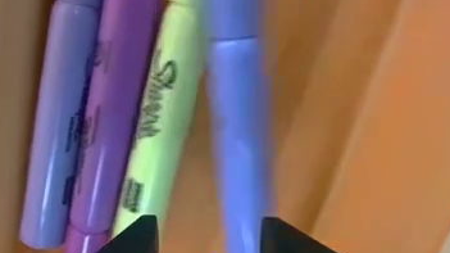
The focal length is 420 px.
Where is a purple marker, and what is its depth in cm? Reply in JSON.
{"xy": [131, 13], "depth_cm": 12.9}
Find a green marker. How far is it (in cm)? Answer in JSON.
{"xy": [177, 64], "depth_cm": 13.0}
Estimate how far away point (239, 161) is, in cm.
12.7
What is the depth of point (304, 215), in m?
0.154
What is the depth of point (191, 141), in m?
0.153
